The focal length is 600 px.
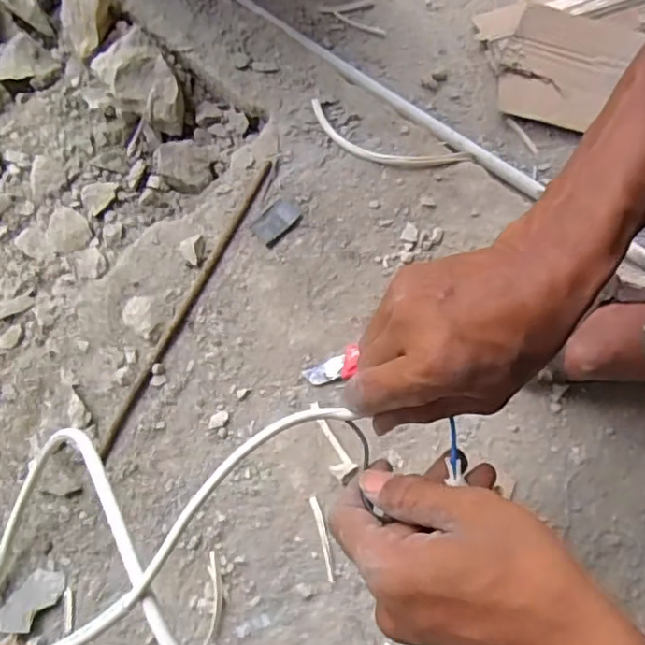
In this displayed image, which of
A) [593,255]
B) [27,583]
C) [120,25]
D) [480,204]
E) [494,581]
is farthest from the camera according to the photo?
[120,25]

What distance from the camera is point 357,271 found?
615mm

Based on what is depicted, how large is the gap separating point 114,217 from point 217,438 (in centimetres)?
27.4

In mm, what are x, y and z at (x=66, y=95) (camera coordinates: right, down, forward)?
(-303, -268, 710)

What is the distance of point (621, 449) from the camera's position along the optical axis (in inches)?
21.72

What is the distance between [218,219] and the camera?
24.77 inches

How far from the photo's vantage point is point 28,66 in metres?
0.725

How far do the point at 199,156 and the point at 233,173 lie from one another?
56 millimetres

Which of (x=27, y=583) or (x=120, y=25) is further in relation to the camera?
(x=120, y=25)

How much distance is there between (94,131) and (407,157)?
0.362m

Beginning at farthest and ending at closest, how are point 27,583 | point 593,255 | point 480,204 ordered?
point 480,204 → point 27,583 → point 593,255

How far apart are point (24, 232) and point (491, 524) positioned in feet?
1.843

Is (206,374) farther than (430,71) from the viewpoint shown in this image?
No

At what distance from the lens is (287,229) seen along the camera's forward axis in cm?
61.1

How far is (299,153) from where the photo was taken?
65.6 centimetres

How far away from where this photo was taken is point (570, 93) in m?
0.729

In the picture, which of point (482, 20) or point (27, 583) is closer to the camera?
point (27, 583)

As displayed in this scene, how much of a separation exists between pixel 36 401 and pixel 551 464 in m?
0.480

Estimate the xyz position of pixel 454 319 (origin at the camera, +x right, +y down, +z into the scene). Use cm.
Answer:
(6.4, -0.2, 28.8)

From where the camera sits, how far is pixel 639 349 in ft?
1.655

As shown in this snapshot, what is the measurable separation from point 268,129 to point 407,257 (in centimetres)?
21.8

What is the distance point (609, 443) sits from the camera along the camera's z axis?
55.3 centimetres

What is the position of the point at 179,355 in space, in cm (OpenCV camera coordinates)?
(-13.8, 3.2, 58.2)
